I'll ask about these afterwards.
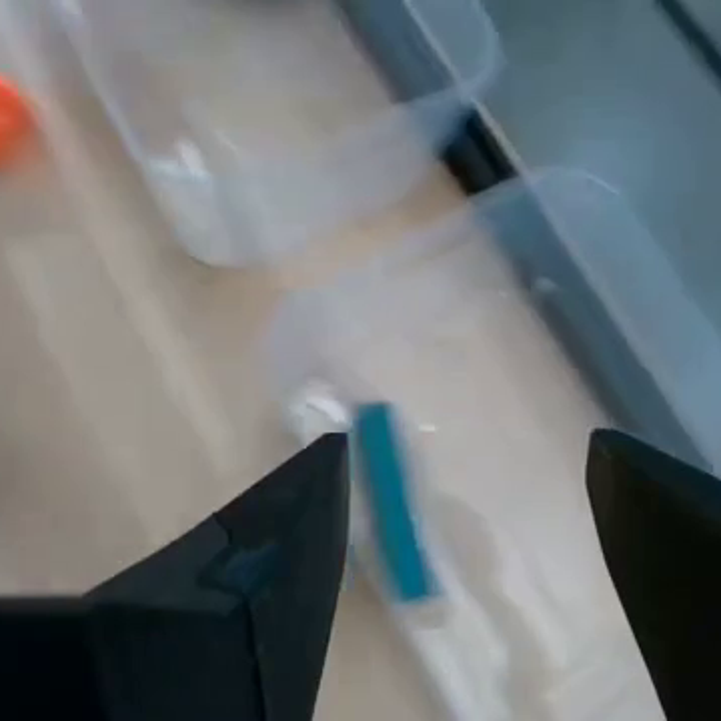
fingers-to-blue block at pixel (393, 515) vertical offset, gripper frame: down by 0.080m
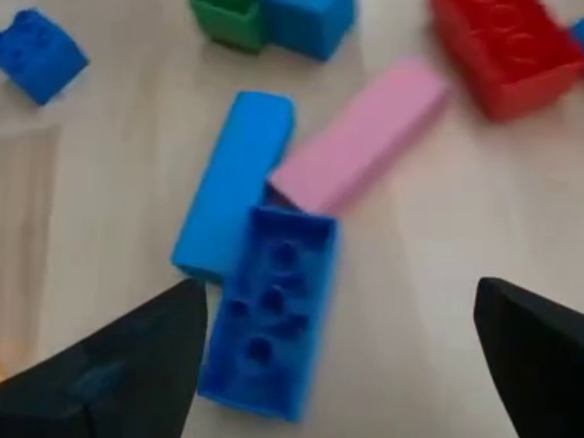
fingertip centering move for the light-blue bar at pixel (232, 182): left by 0.033m, then up by 0.004m
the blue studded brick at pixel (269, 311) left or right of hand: left
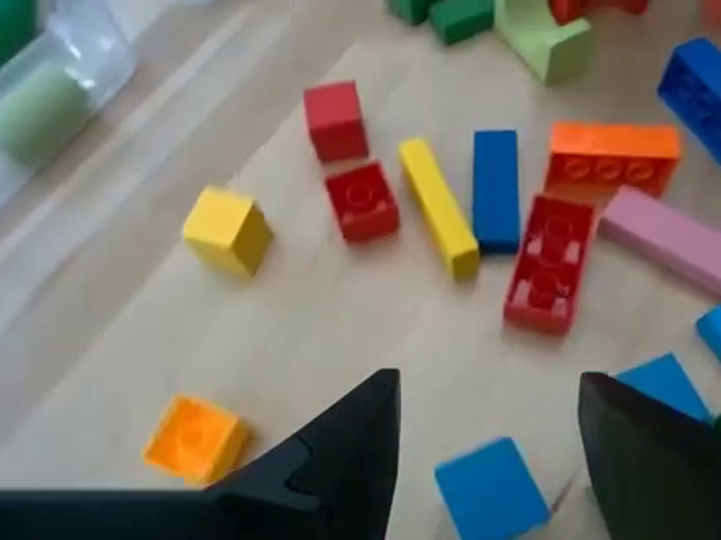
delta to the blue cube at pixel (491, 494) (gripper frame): right by 0.011m, then down by 0.065m, then forward by 0.050m
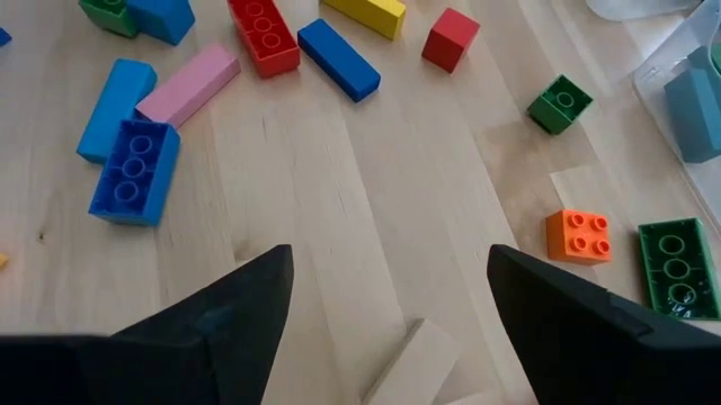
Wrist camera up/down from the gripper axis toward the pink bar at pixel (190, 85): up
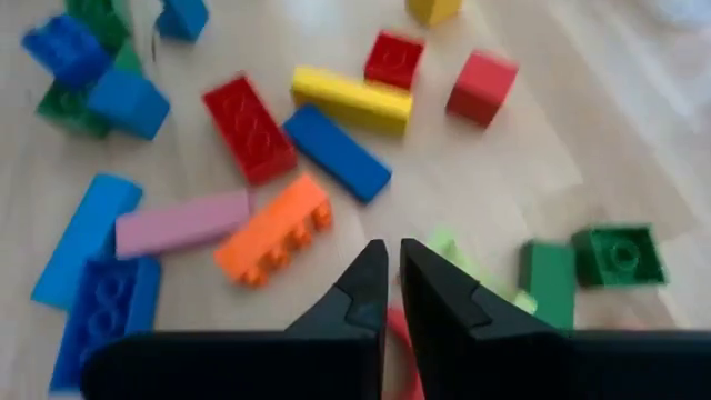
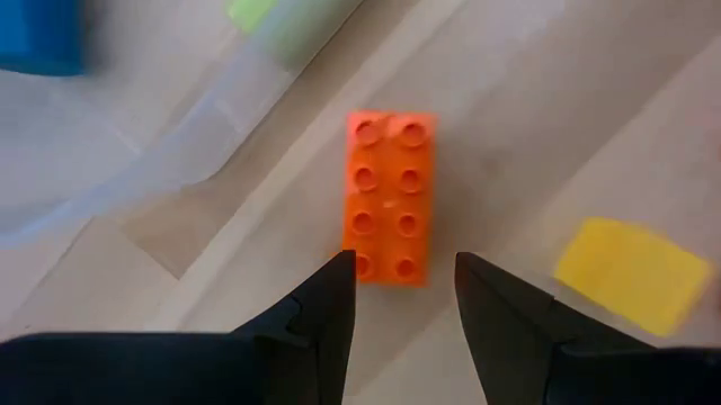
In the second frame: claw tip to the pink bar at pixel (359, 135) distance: 0.093m
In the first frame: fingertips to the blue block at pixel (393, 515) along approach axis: 0.106m
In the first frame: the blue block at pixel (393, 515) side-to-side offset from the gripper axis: left by 0.015m
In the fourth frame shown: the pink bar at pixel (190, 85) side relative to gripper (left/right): left
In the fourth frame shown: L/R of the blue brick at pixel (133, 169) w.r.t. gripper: left
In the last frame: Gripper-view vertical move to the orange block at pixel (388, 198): up
